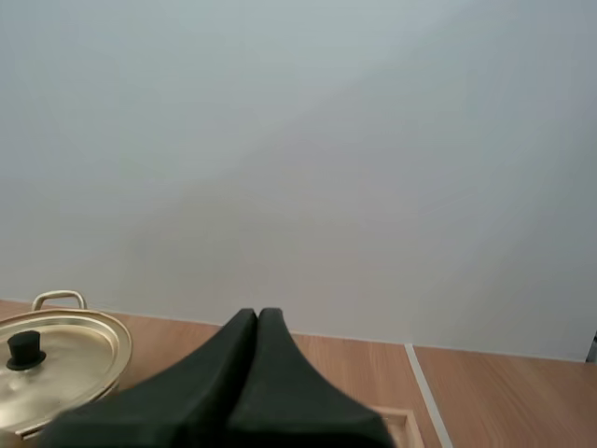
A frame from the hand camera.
(1) What's the distance from my viewpoint to the lidded pot @ 65,359? Reply in plain English.
Solution: 329 mm or so.
(2) Work out how far point 177,302 is from the camera's viewpoint. Reply in plain English.
Solution: Estimated at 528 mm.
(3) Give the 3D distance separating point 180,45 and the lidded pot @ 65,359. Reply in plain English.
Solution: 349 mm
(4) Checking: how far is point 352,147 from point 90,363? Reply in plain English.
Solution: ~357 mm
(5) How far off is point 178,177 from whoever took this picture? Reply in plain English.
Solution: That's 468 mm.
(6) Say whether point 173,299 sits closer to the lens than point 352,147 does.
Solution: No.
(7) i need the depth for point 90,363
Reply in plain English.
Solution: It's about 332 mm away.
